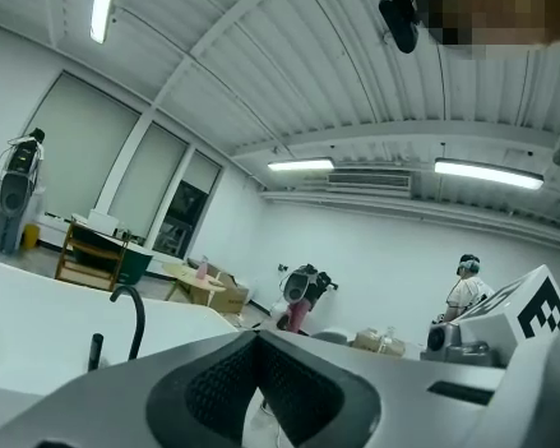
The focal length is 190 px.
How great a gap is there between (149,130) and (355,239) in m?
4.00

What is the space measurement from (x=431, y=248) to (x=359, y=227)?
122.9cm

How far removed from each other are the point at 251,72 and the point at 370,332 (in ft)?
11.11

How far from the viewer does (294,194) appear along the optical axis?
383.5 centimetres

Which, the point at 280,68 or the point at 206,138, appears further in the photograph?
the point at 206,138

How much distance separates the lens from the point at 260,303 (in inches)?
152.84

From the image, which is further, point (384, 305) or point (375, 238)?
point (375, 238)

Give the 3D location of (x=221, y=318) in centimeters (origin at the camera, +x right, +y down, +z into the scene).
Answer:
(-40.3, 66.7, 121.6)

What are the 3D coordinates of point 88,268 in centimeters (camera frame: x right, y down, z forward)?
(-221.3, 48.5, 156.4)

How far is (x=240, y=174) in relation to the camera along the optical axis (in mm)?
4125

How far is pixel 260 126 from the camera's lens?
2.74m

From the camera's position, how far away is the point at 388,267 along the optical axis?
9.482 feet

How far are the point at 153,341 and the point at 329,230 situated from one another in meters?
3.29

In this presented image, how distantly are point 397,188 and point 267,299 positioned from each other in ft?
10.15

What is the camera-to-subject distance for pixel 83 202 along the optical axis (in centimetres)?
202.5

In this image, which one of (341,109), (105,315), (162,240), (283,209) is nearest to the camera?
(105,315)

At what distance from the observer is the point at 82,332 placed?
0.59 metres

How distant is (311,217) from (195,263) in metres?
2.42

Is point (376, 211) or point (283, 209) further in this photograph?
point (283, 209)

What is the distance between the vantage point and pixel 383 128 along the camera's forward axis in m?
1.89

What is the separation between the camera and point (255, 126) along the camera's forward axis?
277.8cm

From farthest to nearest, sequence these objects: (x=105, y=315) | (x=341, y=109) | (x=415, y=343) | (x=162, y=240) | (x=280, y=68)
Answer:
(x=162, y=240) → (x=415, y=343) → (x=341, y=109) → (x=280, y=68) → (x=105, y=315)

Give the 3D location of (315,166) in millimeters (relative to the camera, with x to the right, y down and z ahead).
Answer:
(513, -817, 2726)
